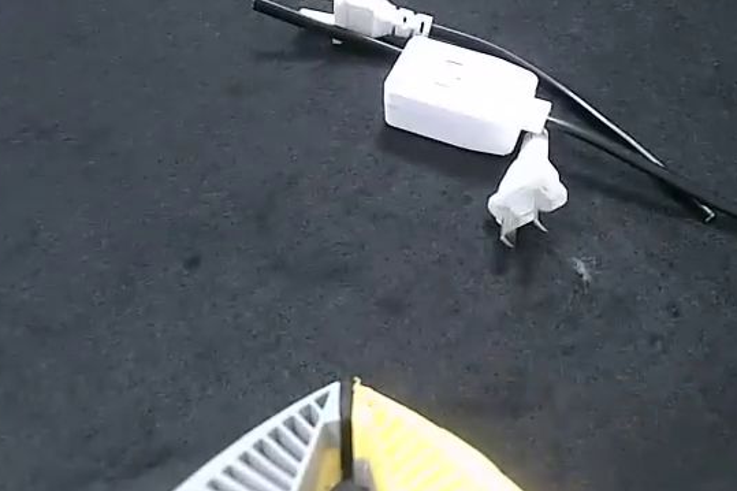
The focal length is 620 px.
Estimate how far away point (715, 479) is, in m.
0.176
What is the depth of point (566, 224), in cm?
21.3
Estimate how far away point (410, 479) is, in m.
0.096
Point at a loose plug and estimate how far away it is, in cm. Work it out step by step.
Pixel: (524, 193)
Edge pixels: (504, 174), (560, 207)
Apparent size = √((560 − 504)² + (207 − 174)²) = 65 px
Actual size ≈ 2.2 cm
Distance from the camera = focal length × actual size / apparent size = 620 × 2.2 / 65 = 21.0 cm
